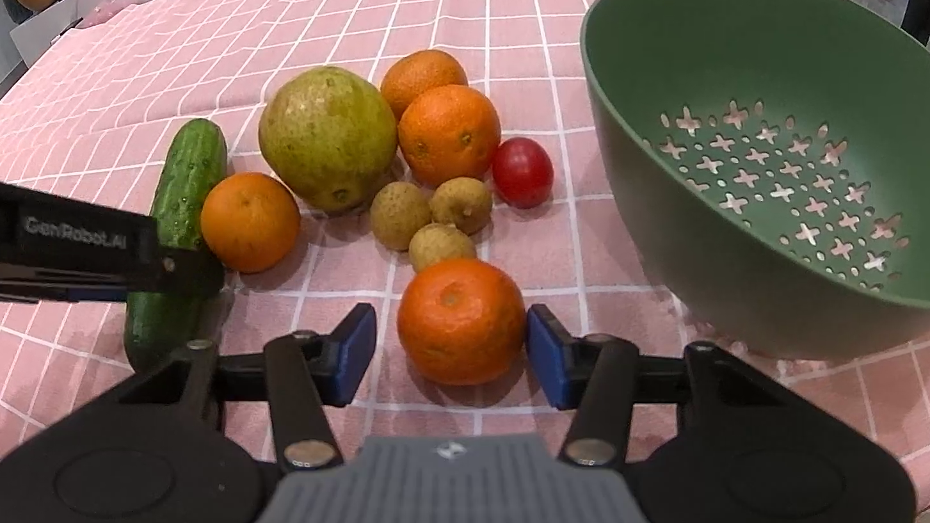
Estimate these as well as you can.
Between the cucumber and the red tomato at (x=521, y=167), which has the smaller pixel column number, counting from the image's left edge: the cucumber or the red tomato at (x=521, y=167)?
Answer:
the cucumber
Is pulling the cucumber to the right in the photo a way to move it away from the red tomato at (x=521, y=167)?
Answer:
no
